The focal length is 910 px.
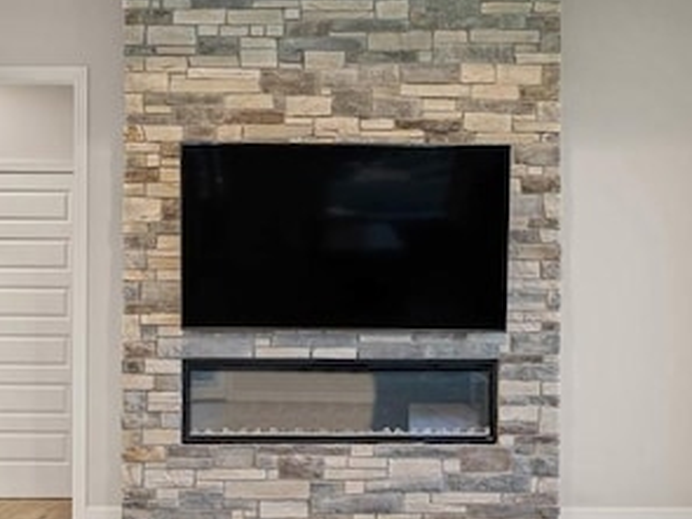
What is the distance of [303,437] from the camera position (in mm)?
4830

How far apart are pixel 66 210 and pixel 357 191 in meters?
2.36

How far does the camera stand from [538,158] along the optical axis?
4966 millimetres

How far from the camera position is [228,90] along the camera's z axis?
4945 millimetres

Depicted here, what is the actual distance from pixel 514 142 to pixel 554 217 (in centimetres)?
45

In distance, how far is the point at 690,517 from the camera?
16.9ft

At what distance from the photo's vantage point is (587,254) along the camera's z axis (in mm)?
5285

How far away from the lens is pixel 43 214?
244 inches

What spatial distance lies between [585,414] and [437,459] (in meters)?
1.00

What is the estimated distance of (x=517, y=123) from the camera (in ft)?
16.3

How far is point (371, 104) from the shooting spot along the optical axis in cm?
496

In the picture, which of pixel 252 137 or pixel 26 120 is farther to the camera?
pixel 26 120

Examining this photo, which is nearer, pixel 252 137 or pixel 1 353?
pixel 252 137

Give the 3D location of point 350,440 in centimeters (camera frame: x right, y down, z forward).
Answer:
(2, 97, 482)

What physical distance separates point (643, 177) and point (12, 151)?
407 cm

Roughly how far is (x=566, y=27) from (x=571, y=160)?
771 millimetres

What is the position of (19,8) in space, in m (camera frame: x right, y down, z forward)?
(-1.87, -1.42, 5.36)

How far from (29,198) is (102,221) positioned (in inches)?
50.4

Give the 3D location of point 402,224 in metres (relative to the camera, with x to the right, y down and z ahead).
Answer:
(0.30, -0.18, 4.87)

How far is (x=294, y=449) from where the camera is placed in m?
4.78

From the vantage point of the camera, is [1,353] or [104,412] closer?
[104,412]
